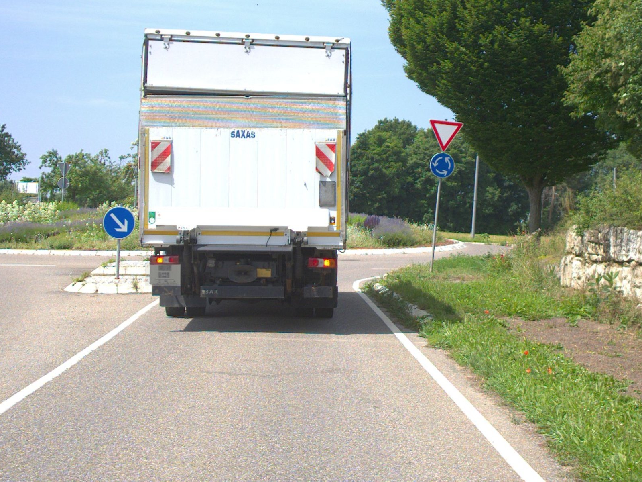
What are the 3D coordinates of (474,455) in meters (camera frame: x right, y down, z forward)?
(0.97, 1.34, 8.72)

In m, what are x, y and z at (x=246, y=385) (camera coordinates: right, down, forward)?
(-0.63, 1.23, 11.74)

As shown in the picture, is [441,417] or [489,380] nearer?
[441,417]

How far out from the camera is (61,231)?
1778 inches

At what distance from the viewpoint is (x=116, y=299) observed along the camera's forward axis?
22.7 meters

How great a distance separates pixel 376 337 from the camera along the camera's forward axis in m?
16.8

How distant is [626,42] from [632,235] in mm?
4385

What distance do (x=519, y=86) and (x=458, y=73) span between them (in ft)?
5.22

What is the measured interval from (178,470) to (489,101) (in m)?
25.9

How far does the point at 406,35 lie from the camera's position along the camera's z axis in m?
35.1

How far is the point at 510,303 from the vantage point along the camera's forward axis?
65.4 feet

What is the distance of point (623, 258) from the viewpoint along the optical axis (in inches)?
772

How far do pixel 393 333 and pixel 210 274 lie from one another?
276 cm

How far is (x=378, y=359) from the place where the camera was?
14289 mm

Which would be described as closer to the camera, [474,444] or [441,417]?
[474,444]

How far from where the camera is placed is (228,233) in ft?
54.2

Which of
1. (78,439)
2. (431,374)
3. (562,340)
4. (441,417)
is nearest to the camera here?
(78,439)

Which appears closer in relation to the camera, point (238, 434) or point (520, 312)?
point (238, 434)

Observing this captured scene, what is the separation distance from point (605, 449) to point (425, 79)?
87.7ft

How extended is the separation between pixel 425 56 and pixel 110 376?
2273 cm

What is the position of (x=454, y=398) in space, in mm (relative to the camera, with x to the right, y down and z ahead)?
(1101, 1289, 11350)

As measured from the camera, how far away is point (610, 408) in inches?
415

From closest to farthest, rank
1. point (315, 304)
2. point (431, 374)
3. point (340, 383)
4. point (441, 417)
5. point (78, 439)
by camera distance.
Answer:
point (78, 439), point (441, 417), point (340, 383), point (431, 374), point (315, 304)
